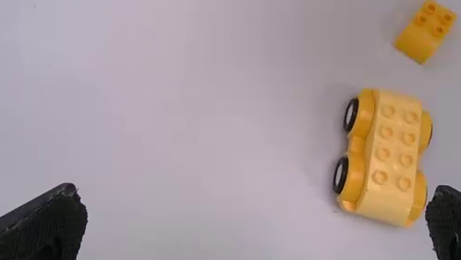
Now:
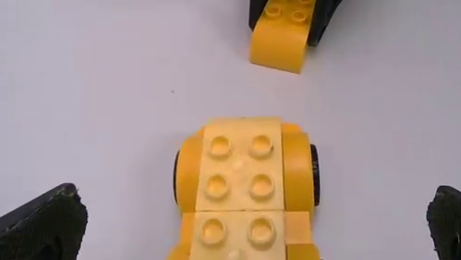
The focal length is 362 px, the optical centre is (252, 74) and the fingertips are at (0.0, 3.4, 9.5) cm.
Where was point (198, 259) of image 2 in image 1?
[375, 164]
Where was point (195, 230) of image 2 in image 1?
[373, 150]
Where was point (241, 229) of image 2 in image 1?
[397, 156]
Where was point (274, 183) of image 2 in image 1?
[416, 139]
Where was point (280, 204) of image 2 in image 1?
[417, 149]
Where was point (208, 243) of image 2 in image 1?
[381, 158]
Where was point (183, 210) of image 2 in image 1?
[353, 134]
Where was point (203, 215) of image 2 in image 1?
[378, 144]
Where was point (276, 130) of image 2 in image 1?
[419, 110]
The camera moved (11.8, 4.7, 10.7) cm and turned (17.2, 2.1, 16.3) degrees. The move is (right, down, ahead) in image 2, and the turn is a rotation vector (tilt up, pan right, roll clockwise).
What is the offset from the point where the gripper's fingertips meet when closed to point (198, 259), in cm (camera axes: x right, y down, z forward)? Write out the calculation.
Match in image 1: (375, 164)
Lens distortion: small
Without the rotation = (375, 164) rotated by (-17.2, -2.1, -16.3) degrees = (412, 246)
Shift in x = 412 − 198 = 214 px
Pixels from centre = 412 − 252 = 160 px
Depth = (focal length × move right − pixels from centre × move ahead) / shift = (362 × 11.8 − 160 × 10.7) / 214 = (4271.6 − 1712) / 214 = 2559.6 / 214 = 12.0 cm
Right of the camera = (x − centre x) × depth / focal length = (198 − 252) × 12.0 / 362 = -1.8 cm
Down from the camera = (y − centre y) × depth / focal length = (259 − 74) × 12.0 / 362 = 6.1 cm
Offset = (right, down, depth) − fingertips = (-1.8, 6.1, 12.0) − (0.0, 3.4, 9.5) = (-1.8, 2.7, 2.5) cm
Is that point where the fingertips would close? no
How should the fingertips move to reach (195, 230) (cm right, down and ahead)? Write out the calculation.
Match in image 1: (373, 150)
Lens distortion: small
Without the rotation = (373, 150) rotated by (-17.2, -2.1, -16.3) degrees = (404, 231)
Shift in x = 404 − 195 = 209 px
Pixels from centre = 404 − 252 = 152 px
Depth = (focal length × move right − pixels from centre × move ahead) / shift = (362 × 11.8 − 152 × 10.7) / 209 = (4271.6 − 1626.4) / 209 = 2645.2 / 209 = 12.7 cm
Right of the camera = (x − centre x) × depth / focal length = (195 − 252) × 12.7 / 362 = -2.0 cm
Down from the camera = (y − centre y) × depth / focal length = (230 − 74) × 12.7 / 362 = 5.5 cm
Offset = (right, down, depth) − fingertips = (-2.0, 5.5, 12.7) − (0.0, 3.4, 9.5) = (-2.0, 2.1, 3.2) cm
Is that point where the fingertips would close? no
